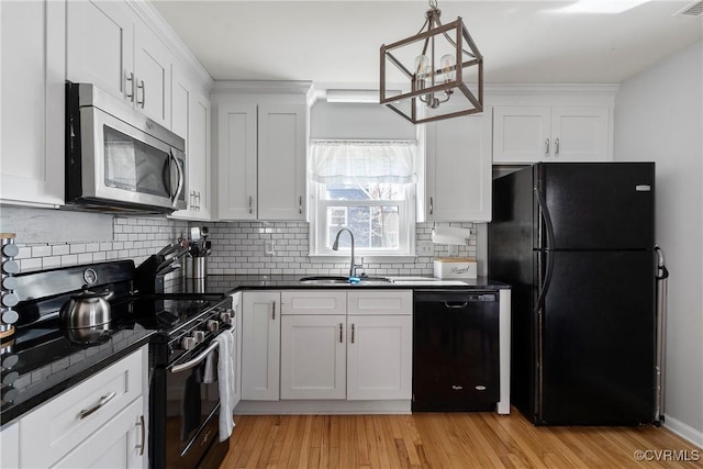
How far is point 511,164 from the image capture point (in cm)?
312

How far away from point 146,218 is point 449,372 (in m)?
2.31

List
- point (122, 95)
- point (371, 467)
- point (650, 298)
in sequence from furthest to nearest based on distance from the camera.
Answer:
1. point (650, 298)
2. point (371, 467)
3. point (122, 95)

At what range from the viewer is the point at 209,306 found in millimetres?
1967

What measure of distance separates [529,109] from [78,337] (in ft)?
10.7

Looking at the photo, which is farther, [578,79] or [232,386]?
[578,79]

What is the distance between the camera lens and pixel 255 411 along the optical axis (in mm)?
2762

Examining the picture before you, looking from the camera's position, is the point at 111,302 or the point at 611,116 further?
the point at 611,116

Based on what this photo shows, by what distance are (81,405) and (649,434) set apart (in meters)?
3.10

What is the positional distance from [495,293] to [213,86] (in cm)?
261

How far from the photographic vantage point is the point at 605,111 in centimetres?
310

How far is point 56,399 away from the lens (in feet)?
3.22

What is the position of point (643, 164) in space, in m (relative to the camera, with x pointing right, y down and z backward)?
(1.86, -0.45, -2.47)

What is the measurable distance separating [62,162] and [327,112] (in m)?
2.30

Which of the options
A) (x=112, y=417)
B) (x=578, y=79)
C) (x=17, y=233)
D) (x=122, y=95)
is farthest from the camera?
(x=578, y=79)

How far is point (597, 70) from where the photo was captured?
111 inches

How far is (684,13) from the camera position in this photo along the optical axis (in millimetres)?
2037

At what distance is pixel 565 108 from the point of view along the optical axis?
122 inches

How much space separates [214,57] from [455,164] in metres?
1.91

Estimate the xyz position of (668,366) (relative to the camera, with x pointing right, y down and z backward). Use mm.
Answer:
(2132, 887, -2609)

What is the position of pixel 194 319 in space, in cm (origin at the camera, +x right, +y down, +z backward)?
(-70, 38, -174)

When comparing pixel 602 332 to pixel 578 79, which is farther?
pixel 578 79

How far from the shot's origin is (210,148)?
297 cm
